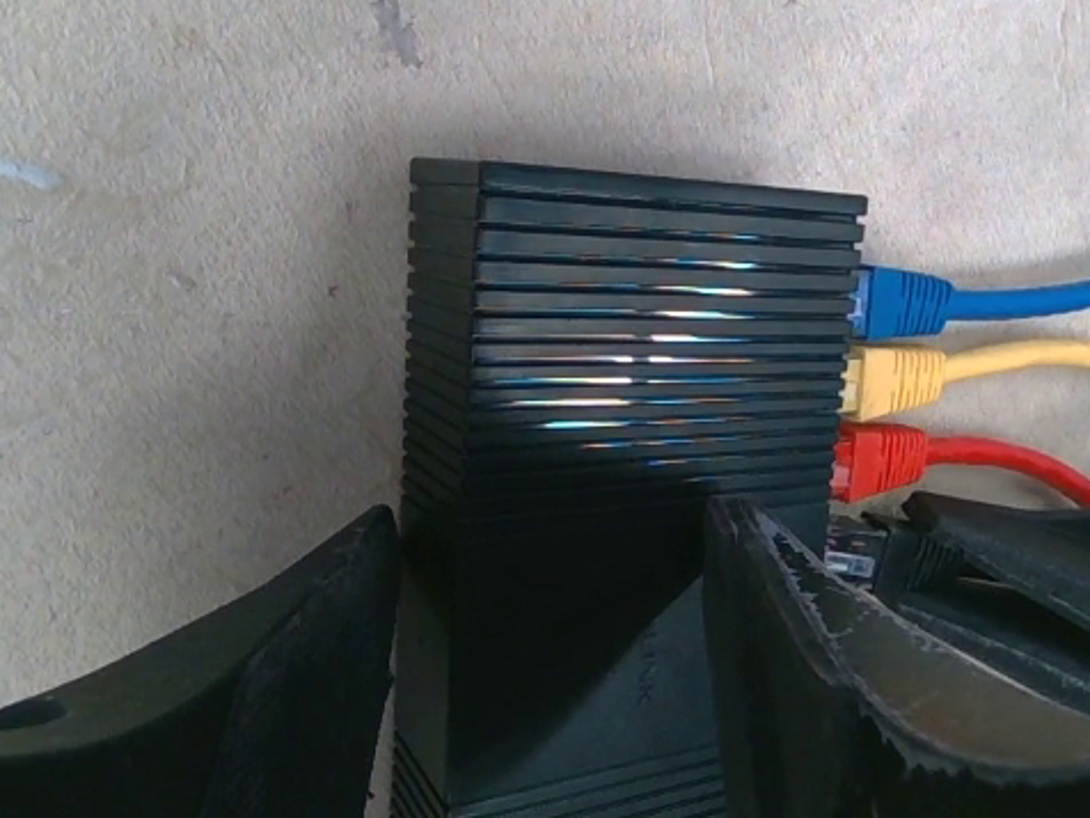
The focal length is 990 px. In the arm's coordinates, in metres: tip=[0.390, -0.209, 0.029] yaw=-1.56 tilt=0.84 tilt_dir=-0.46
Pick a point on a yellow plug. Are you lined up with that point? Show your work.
Yellow plug: at (891, 381)
Going straight down, the gripper lands at: (566, 515)
Offset right in the picture ≈ 0.062 m
Offset up in the picture ≈ 0.016 m
Picture right, in the arm's axes = (cos(yaw), sin(yaw)) = (cos(-1.56), sin(-1.56)) = (0.011, -1.000)
Picture up, in the arm's axes = (-sin(yaw), cos(yaw)) = (1.000, 0.011)
Move = offset right × picture right + offset up × picture up = 0.062 × (0.011, -1.000) + 0.016 × (1.000, 0.011) = (0.017, -0.062) m
Goal = tip + move = (0.390, -0.209) + (0.017, -0.062) = (0.407, -0.271) m
Length of the move = √(0.017² + (-0.062)²) = 0.064 m
Lined up (within 0.02 m)? 0.064 ≥ 0.02, so no
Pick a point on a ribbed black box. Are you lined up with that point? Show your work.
Ribbed black box: at (628, 301)
Going straight down, the gripper lands at: (566, 515)
Offset right in the picture ≈ 0.004 m
Offset up in the picture ≈ 0.033 m
Picture right, in the arm's axes = (cos(yaw), sin(yaw)) = (cos(-1.56), sin(-1.56)) = (0.011, -1.000)
Picture up, in the arm's axes = (-sin(yaw), cos(yaw)) = (1.000, 0.011)
Move = offset right × picture right + offset up × picture up = 0.004 × (0.011, -1.000) + 0.033 × (1.000, 0.011) = (0.033, -0.004) m
Goal = tip + move = (0.390, -0.209) + (0.033, -0.004) = (0.423, -0.213) m
Length of the move = √(0.033² + (-0.004)²) = 0.033 m
Lined up (within 0.02 m)? 0.033 ≥ 0.02, so no
